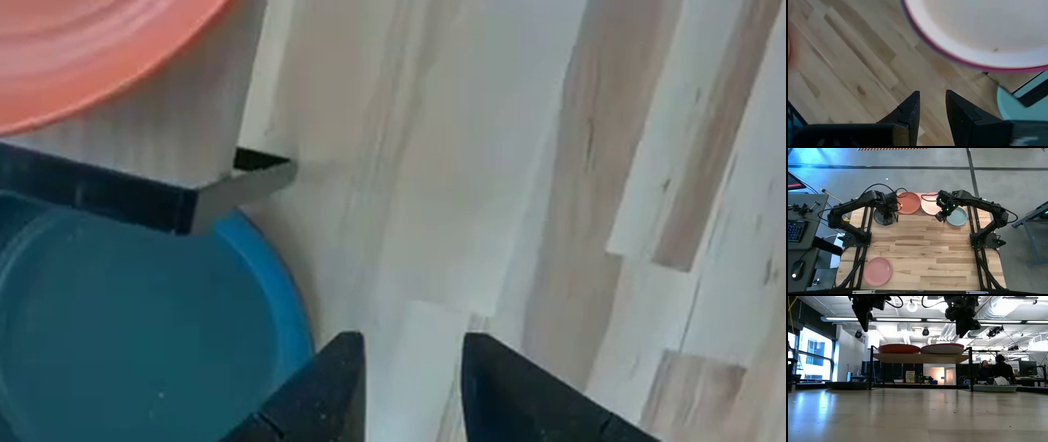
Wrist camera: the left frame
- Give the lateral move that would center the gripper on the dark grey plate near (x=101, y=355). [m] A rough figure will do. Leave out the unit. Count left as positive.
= +0.15
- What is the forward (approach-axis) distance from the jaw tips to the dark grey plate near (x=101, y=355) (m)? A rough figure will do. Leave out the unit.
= 0.21
